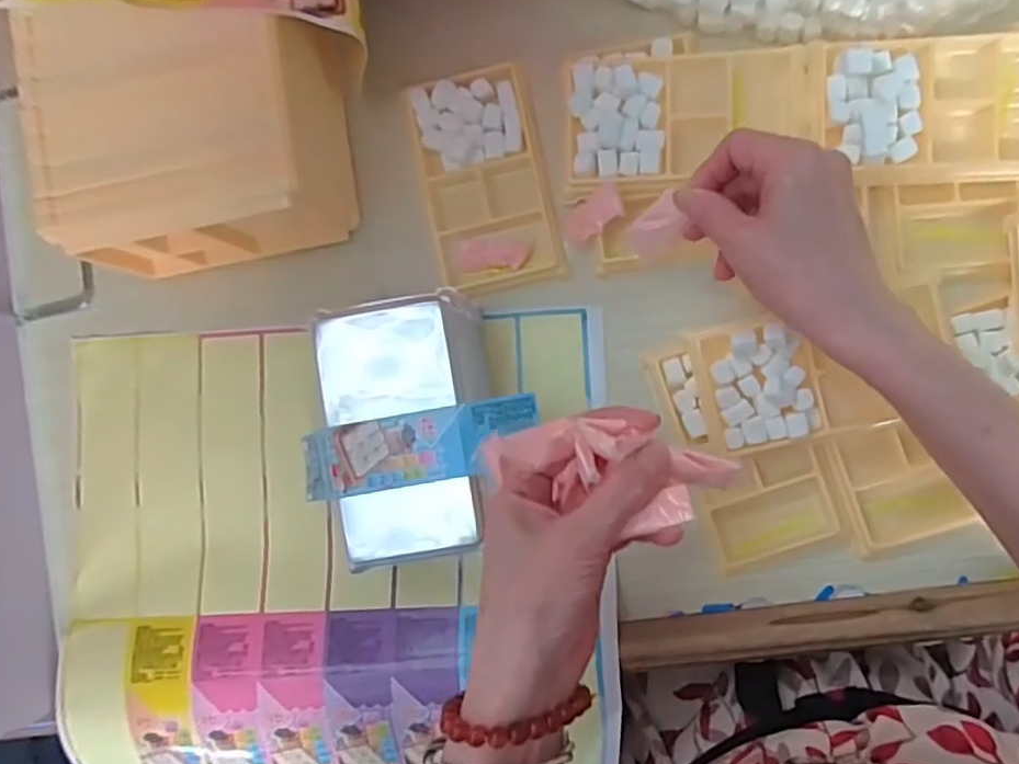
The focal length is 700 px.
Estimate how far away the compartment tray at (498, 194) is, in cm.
41.8
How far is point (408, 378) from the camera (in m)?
0.360
